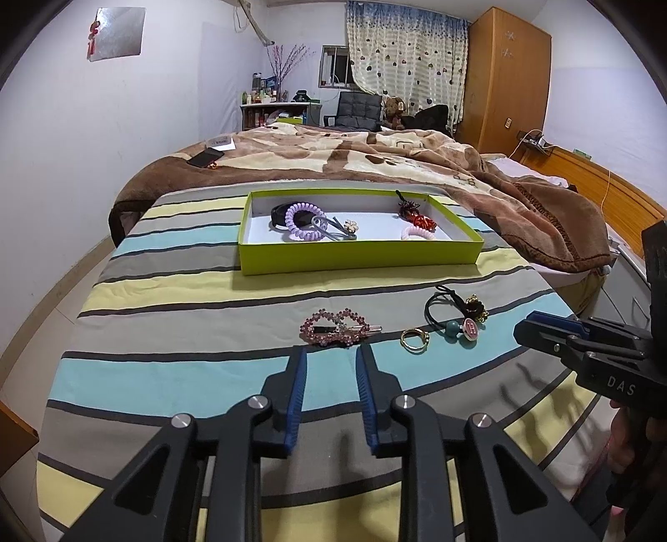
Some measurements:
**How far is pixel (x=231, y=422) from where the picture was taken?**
65 millimetres

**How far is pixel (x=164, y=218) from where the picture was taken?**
322 millimetres

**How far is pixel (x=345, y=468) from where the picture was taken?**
113 millimetres

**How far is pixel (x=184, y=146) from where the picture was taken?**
1487 millimetres

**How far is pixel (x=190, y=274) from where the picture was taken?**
229 millimetres

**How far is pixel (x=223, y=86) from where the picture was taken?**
1610 millimetres

